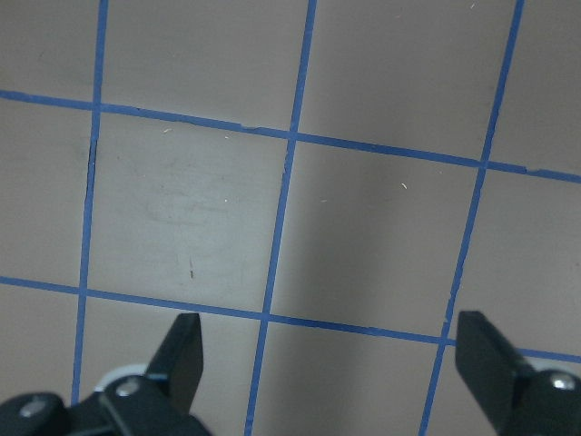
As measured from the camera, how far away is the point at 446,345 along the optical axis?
0.570 m

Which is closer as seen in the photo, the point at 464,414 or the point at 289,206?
the point at 289,206

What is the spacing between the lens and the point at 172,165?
0.526 meters

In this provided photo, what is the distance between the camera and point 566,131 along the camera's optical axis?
52.2 centimetres

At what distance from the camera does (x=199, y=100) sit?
20.19 inches

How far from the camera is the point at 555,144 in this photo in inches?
20.66

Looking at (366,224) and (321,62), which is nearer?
(321,62)

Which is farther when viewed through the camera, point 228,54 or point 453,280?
point 453,280

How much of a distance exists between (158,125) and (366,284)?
1.080 feet

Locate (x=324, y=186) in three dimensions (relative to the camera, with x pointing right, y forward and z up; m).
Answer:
(0.033, 0.532, 0.037)

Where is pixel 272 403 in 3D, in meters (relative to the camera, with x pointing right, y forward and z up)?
(-0.035, 0.583, -0.257)

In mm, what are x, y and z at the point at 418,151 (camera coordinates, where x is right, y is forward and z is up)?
(149, 525, 81)

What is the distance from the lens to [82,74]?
0.506m

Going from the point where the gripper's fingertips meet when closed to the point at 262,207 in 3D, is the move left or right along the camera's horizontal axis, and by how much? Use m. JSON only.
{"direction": "left", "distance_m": 0.056}

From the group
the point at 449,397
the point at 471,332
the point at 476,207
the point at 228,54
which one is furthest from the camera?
the point at 449,397

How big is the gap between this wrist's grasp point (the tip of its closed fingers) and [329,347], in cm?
43.3

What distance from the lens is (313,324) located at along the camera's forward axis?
1.849 ft

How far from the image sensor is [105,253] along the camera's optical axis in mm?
544

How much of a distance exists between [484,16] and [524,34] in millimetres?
53

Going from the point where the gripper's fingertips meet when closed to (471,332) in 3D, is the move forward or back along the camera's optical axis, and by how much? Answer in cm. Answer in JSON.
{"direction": "back", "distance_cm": 2.8}

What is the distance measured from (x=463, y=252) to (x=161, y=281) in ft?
1.289

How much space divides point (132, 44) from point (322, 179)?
0.910ft

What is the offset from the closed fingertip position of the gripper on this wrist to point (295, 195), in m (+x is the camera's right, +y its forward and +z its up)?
(-0.015, 0.374, 0.065)

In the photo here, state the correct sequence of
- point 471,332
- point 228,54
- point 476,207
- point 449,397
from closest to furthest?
1. point 471,332
2. point 228,54
3. point 476,207
4. point 449,397

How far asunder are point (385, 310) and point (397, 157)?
0.200 m

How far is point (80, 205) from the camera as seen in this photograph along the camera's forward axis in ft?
1.750

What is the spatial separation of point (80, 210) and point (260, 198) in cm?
22.8
